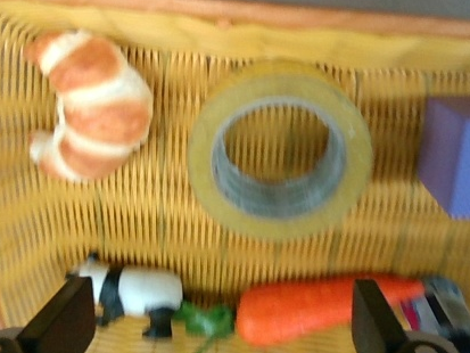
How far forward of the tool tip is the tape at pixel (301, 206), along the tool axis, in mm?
approx. 126 mm

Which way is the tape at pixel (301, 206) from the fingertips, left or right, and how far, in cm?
right 4.3 cm

